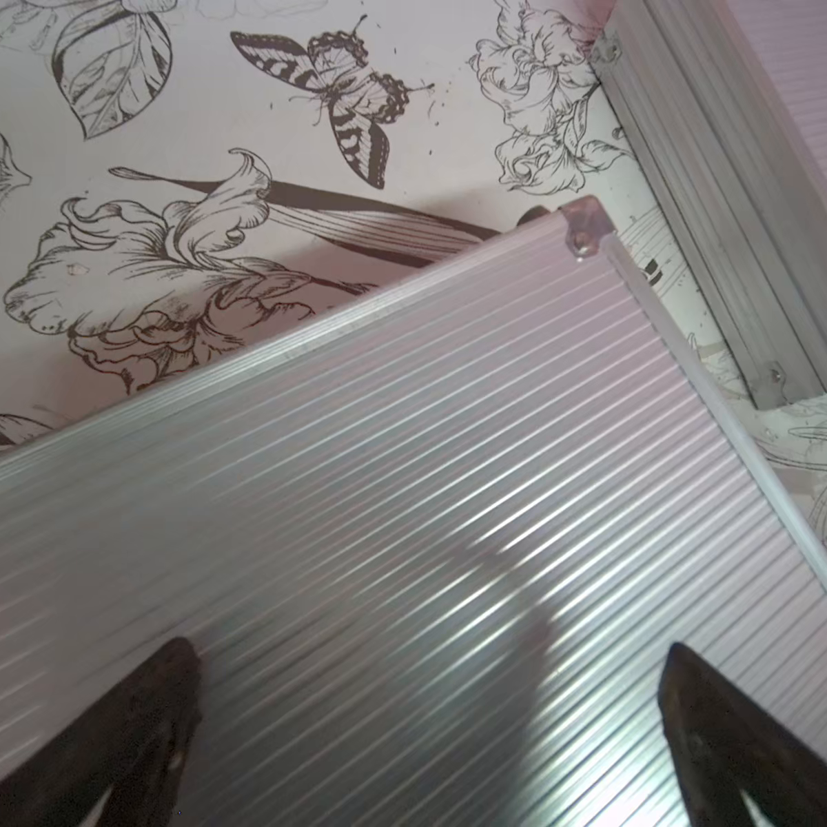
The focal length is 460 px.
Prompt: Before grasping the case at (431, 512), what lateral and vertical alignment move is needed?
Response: 0 millimeters to the right and 12 millimeters up to line up with the case at (431, 512).

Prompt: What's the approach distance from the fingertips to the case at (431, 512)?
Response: The case at (431, 512): 32 millimeters.

